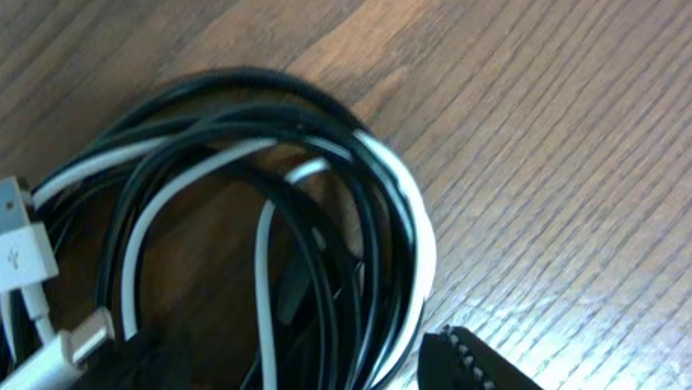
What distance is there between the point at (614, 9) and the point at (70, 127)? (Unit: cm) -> 15.9 centimetres
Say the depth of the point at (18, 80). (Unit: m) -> 0.134 metres
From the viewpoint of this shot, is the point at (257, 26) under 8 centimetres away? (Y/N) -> N
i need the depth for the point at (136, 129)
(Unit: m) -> 0.121 metres
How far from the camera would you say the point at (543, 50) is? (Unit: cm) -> 14.2 centimetres
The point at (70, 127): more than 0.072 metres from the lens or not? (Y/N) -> Y
